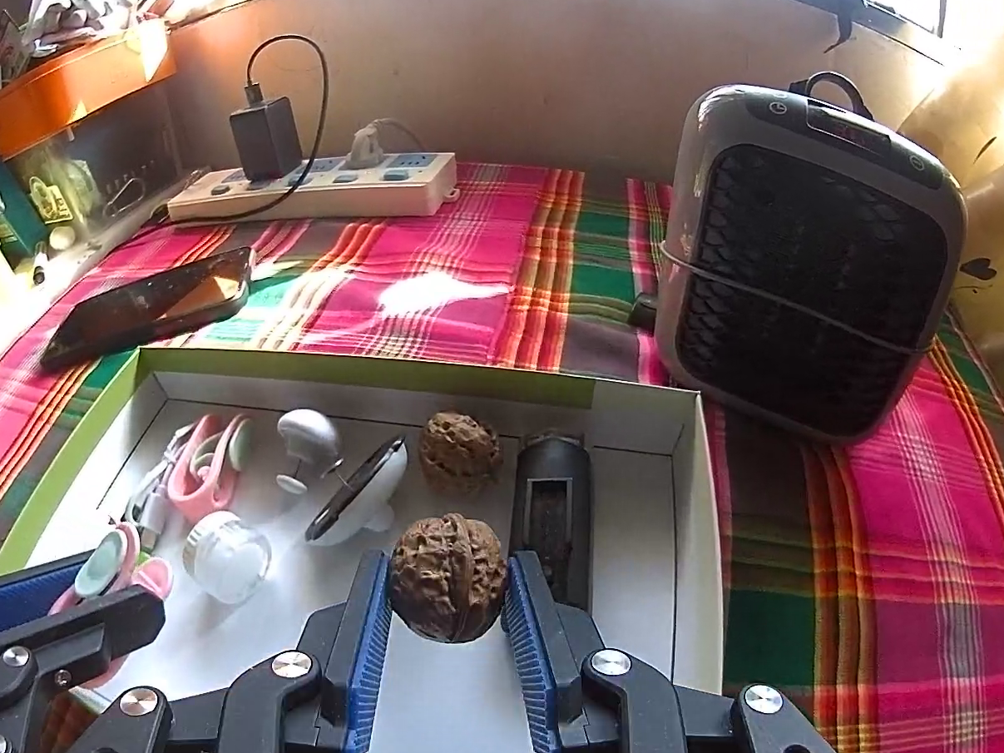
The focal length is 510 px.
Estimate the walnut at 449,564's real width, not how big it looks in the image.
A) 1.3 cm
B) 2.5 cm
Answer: B
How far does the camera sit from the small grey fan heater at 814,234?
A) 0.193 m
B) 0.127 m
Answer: B
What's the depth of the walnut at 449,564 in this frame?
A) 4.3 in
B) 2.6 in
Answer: A
